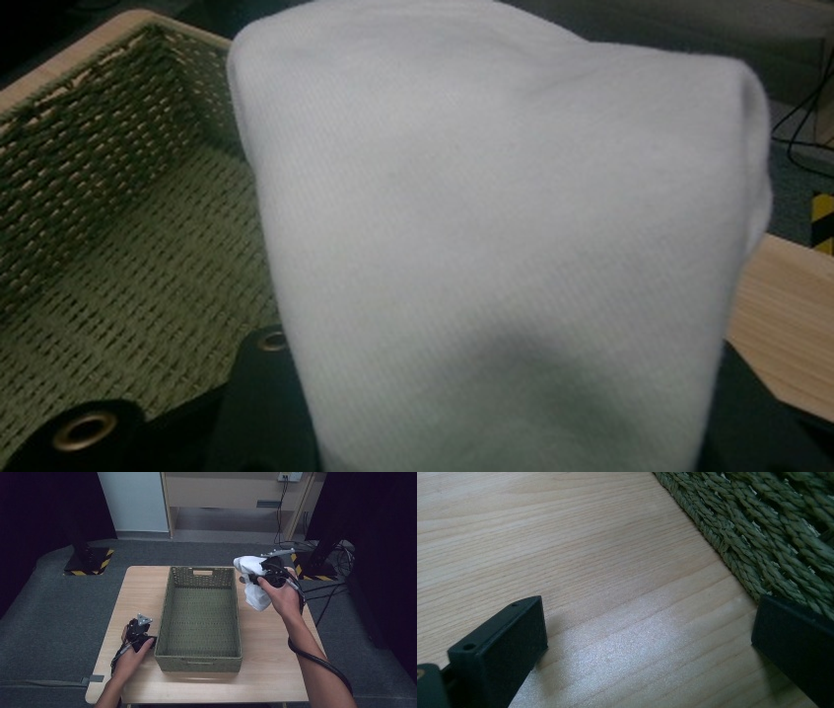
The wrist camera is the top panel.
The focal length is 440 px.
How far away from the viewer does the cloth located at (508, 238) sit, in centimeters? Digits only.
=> 5.5
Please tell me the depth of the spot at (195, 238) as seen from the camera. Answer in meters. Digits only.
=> 0.357
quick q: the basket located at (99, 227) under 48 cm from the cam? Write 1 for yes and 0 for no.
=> 1
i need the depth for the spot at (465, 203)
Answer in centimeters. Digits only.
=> 5.7
